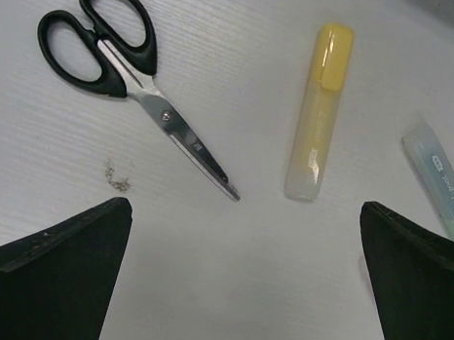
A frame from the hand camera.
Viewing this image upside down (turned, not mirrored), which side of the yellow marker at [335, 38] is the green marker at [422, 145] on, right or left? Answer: Left
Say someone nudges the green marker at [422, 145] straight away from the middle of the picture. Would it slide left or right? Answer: Right
